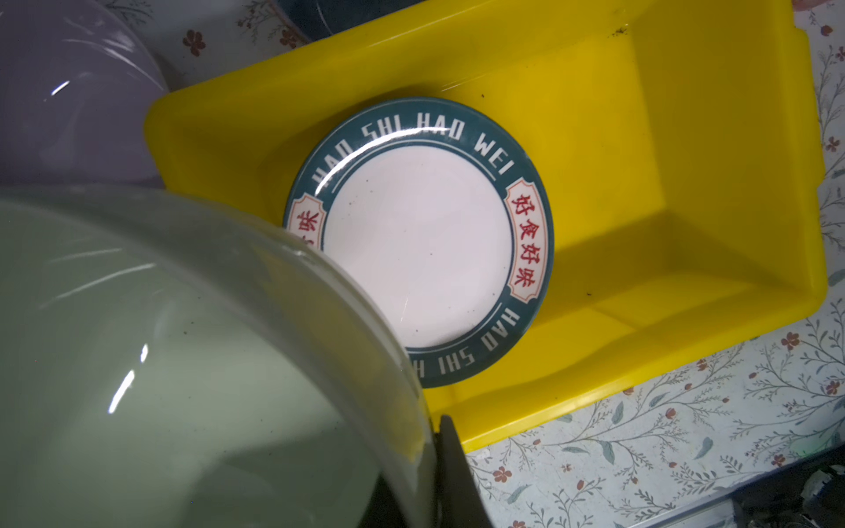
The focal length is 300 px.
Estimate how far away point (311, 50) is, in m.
0.156
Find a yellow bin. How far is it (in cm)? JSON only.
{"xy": [652, 100], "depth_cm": 25.5}
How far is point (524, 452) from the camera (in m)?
0.306
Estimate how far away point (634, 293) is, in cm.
27.5
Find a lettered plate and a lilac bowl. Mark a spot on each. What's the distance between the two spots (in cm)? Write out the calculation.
Lettered plate: pixel (418, 199), depth: about 23.1 cm
Lilac bowl: pixel (80, 75), depth: about 23.2 cm
Gap in the image plane: about 27.9 cm
Depth gap = 23.2 - 23.1 = 0.1 cm
Distance = sqrt(gap in the image plane^2 + depth gap^2) = sqrt(27.9^2 + 0.1^2) = 27.9 cm
